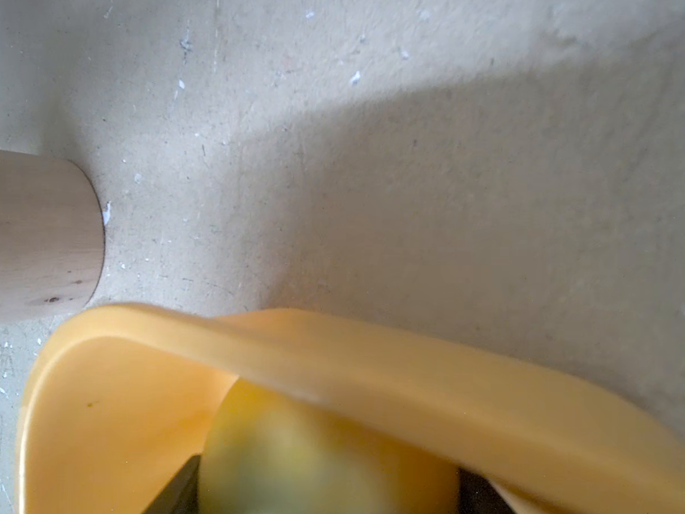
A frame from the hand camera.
What's the depth to the gold ornament at pixel x=326, y=485? Use a full sentence.
From the lens, the gold ornament at pixel x=326, y=485 is about 66 millimetres away.
Tell me the distance from the camera to point x=374, y=17. Tell me briefly.
The distance from the camera to point x=374, y=17 is 113 millimetres.
Can you estimate how far the gold ornament at pixel x=326, y=485 is from point x=18, y=231? Use a full sentence.
The distance of point x=18, y=231 from the gold ornament at pixel x=326, y=485 is about 161 millimetres.
Where along the depth axis is point x=229, y=304, counting from the camera? Tell me briefly.
From the lens, point x=229, y=304 is about 145 millimetres away.
how far is point x=662, y=226 from point x=229, y=304 in real life
Tell me briefly.
Point x=229, y=304 and point x=662, y=226 are 130 millimetres apart.
depth from camera for point x=662, y=226
Use a full sentence.
Seen from the camera, point x=662, y=226 lies at a depth of 86 millimetres.
How much distance separates the camera from point x=384, y=289? Tell me briefly.
The camera sees point x=384, y=289 at a depth of 116 millimetres.
